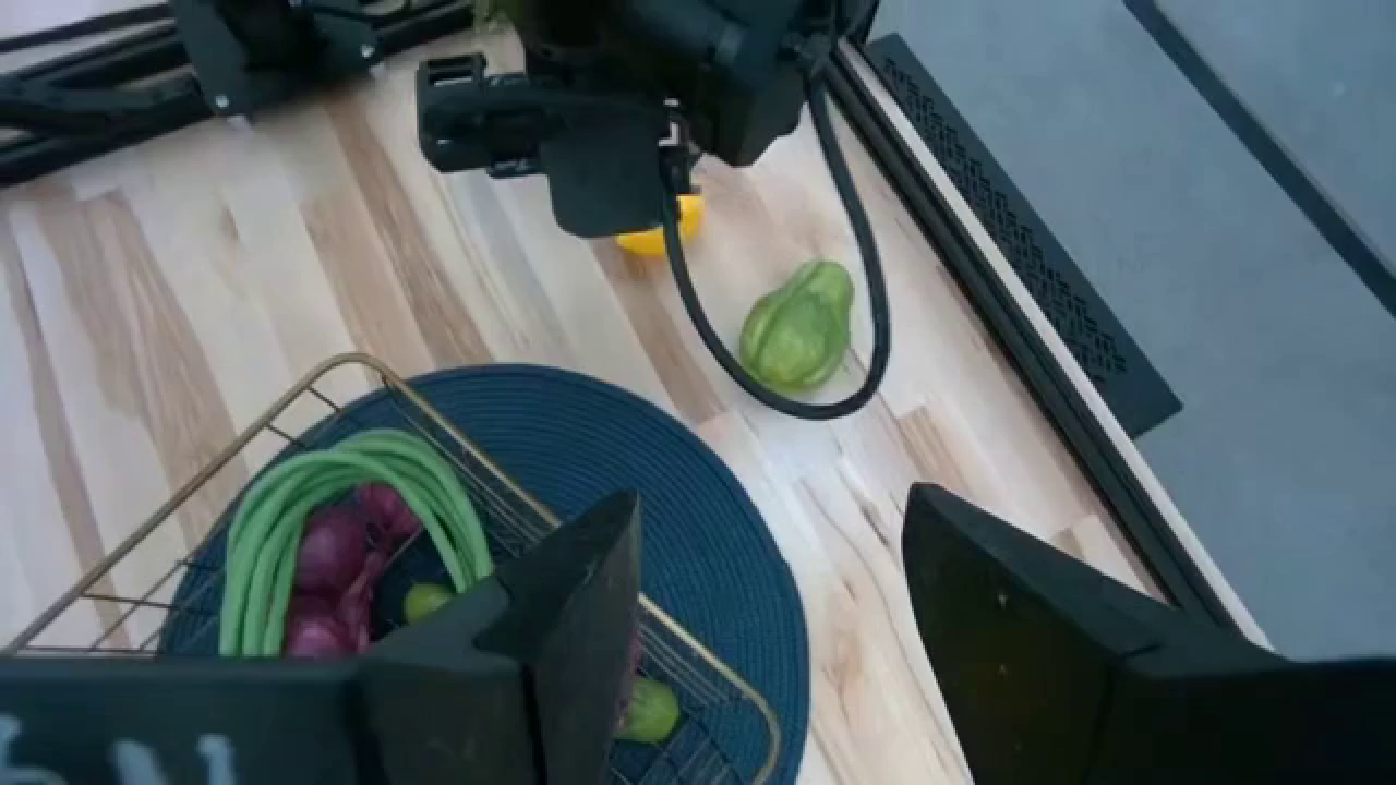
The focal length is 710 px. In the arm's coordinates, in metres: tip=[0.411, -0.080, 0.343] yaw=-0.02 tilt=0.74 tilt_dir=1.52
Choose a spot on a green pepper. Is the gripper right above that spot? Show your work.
Green pepper: at (797, 328)
Where the gripper would land: (709, 636)
Offset right in the image: about 0.052 m
Offset up in the image: about 0.180 m
Image right, in the arm's axes = (cos(yaw), sin(yaw)) = (cos(-0.02), sin(-0.02)) = (1.000, -0.020)
Image up, in the arm's axes = (-sin(yaw), cos(yaw)) = (0.020, 1.000)
Move = offset right * image right + offset up * image up = 0.052 * (1.000, -0.020) + 0.180 * (0.020, 1.000) = (0.056, 0.179) m
Target = tip + move = (0.411, -0.080) + (0.056, 0.179) = (0.467, 0.099) m
Length of the move = sqrt(0.056^2 + 0.179^2) = 0.188 m
Lined up (within 0.02 m)? 0.188 >= 0.02, so no
